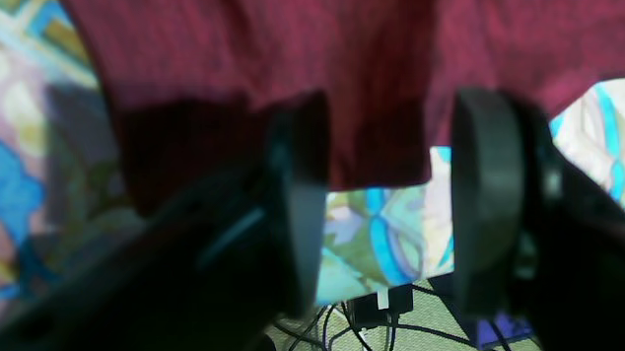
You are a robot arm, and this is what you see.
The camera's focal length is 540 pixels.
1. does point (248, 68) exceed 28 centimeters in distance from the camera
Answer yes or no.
no
